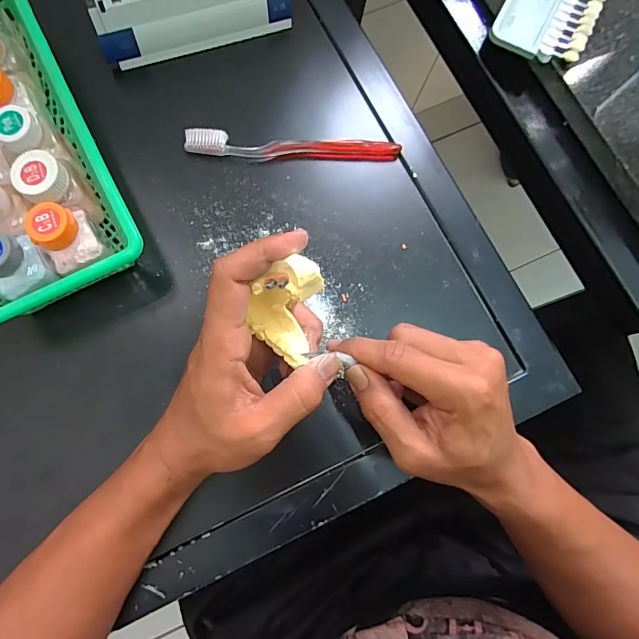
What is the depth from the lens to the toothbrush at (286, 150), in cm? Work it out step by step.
Opposite edges: (183, 141), (398, 157)
Real span across the view ≈ 19.1 cm
Span in pixels = √((398 - 183)² + (157 - 141)²) = 216 px
Focal length ≈ 430 px
Depth = focal length × real span / span in pixels = 430 × 19.1 / 216 = 38.0 cm
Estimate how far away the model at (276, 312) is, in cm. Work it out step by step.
Opposite edges: (305, 256), (284, 361)
Real span across the view ≈ 6.2 cm
Span in pixels = √((305 - 284)² + (361 - 256)²) = 107 px
Depth = focal length × real span / span in pixels = 430 × 6.2 / 107 = 24.9 cm
